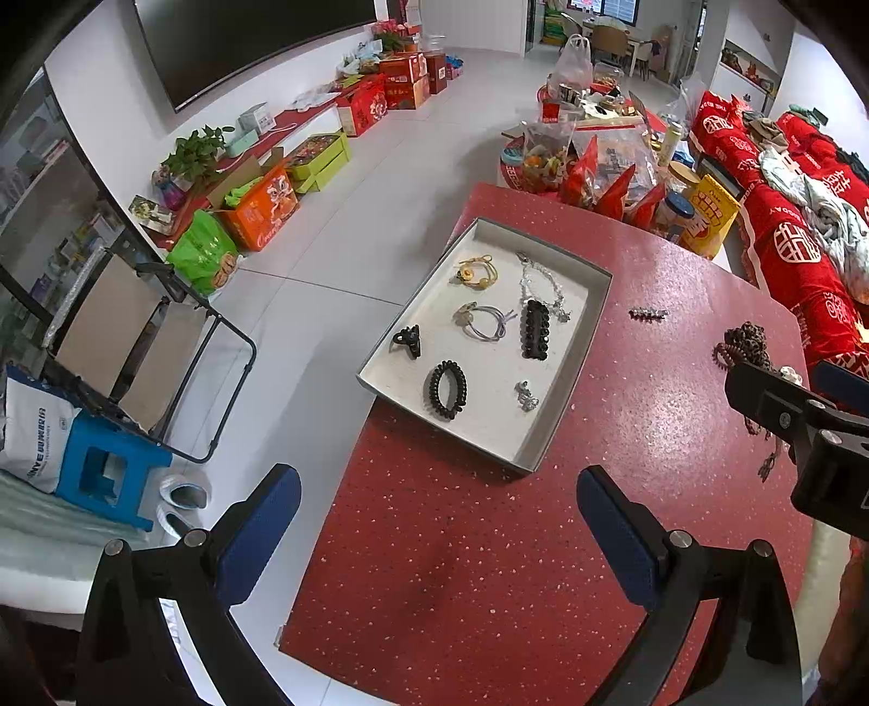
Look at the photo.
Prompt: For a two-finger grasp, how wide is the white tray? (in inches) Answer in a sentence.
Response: I'd estimate 8.6 in.

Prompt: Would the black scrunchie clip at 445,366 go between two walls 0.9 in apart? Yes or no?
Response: No

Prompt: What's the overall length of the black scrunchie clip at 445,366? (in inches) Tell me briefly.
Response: Estimated 2.6 in.

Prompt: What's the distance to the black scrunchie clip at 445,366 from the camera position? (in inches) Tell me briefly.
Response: Looks like 14.7 in.

